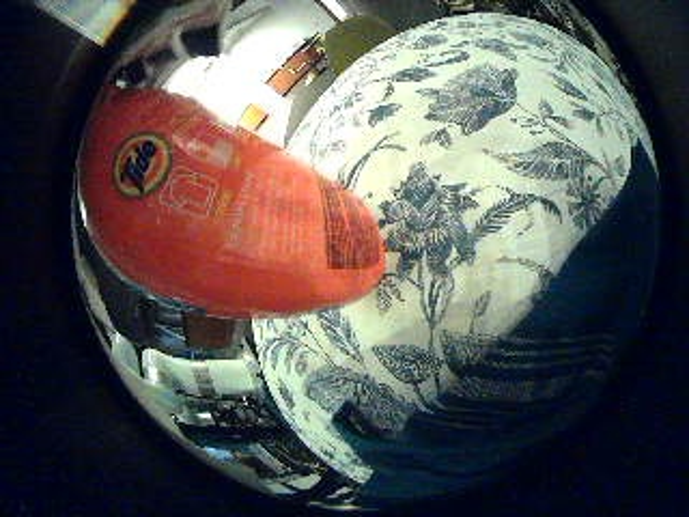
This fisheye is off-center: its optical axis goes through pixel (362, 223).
the spot at pixel (x=438, y=278)/the spot at pixel (x=259, y=119) farther from lens	the spot at pixel (x=259, y=119)
the spot at pixel (x=371, y=173) z-depth	14.5 cm
the spot at pixel (x=371, y=173)–the spot at pixel (x=438, y=278) distance	10.3 cm
the spot at pixel (x=509, y=216) → the spot at pixel (x=259, y=119) length	552.4 cm
the spot at pixel (x=468, y=216) z distance from camera	9.3 cm
